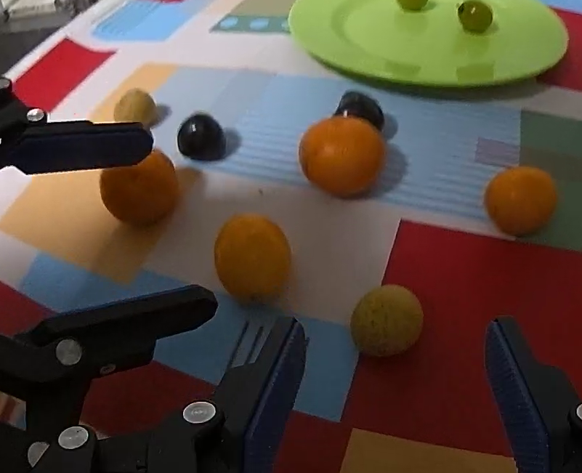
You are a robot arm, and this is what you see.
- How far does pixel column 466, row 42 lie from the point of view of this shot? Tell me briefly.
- Roughly 0.29 m.
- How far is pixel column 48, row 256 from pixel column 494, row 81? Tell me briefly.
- That's roughly 0.27 m.
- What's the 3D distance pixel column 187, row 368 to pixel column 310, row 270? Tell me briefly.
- It comes to 0.07 m.
